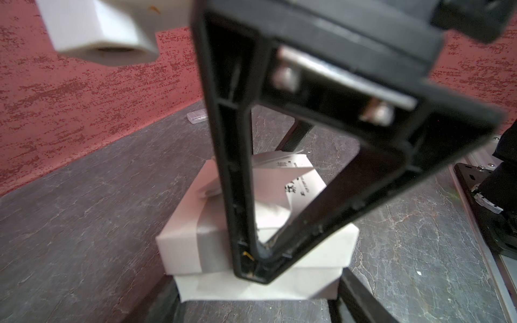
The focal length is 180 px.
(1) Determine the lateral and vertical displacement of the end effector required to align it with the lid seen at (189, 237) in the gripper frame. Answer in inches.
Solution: 1.0 left; 1.3 up
